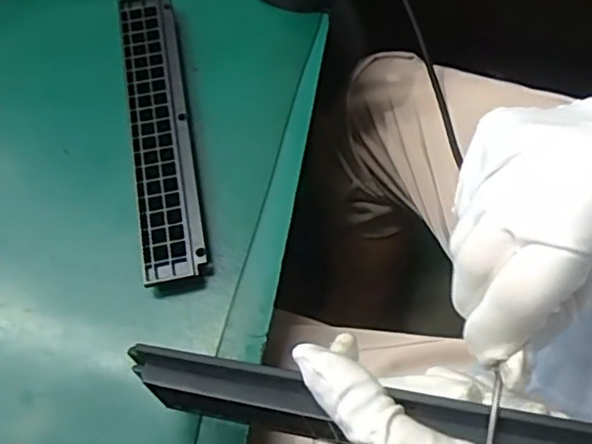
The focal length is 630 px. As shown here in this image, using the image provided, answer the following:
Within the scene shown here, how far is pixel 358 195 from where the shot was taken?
638 mm

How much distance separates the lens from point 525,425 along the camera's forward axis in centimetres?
23.0

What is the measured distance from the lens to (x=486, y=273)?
0.22 metres

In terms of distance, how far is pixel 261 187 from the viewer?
42.1cm

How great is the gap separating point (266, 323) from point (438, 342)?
139mm

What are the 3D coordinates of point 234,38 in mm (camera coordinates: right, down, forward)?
(-47, -140, 479)

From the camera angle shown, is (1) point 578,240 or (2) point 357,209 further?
(2) point 357,209

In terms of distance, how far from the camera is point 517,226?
0.22 meters

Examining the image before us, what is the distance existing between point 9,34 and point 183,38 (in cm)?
14.9

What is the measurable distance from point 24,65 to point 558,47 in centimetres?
90.3

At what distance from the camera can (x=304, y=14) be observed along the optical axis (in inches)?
19.03

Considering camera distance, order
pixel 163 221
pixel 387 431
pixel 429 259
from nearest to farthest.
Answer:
pixel 387 431 → pixel 163 221 → pixel 429 259

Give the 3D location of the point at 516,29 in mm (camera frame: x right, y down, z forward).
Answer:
(375, -327, 1064)

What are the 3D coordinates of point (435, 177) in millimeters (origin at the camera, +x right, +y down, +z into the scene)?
(119, -38, 535)

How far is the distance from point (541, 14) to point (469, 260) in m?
0.95

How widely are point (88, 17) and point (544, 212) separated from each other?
0.41 m

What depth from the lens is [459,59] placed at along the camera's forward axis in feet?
3.60

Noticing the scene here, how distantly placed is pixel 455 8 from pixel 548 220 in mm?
910

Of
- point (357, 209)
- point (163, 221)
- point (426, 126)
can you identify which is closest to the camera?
point (163, 221)

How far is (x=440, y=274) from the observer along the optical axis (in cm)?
102.6

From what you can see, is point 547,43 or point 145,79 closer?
point 145,79

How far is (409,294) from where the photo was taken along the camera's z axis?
103.2 cm

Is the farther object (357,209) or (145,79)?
(357,209)
